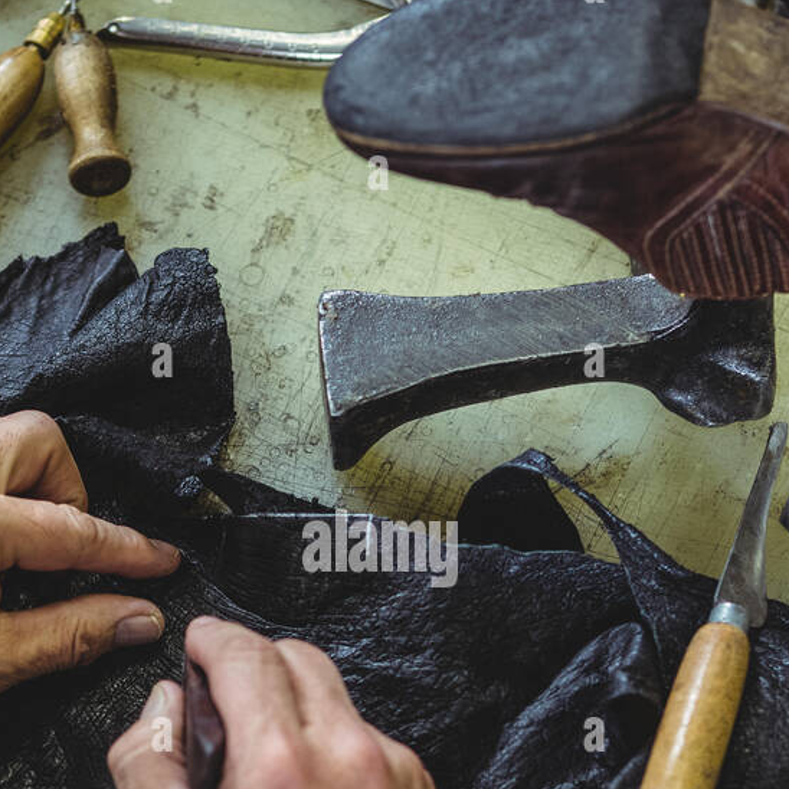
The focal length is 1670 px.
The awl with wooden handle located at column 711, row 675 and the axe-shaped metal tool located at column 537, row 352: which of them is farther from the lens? the axe-shaped metal tool
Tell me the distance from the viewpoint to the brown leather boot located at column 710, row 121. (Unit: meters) 0.614 m
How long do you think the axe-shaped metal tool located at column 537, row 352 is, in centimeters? 22.0 cm
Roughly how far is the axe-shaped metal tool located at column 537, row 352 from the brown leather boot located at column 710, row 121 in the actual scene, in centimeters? 20.7 cm
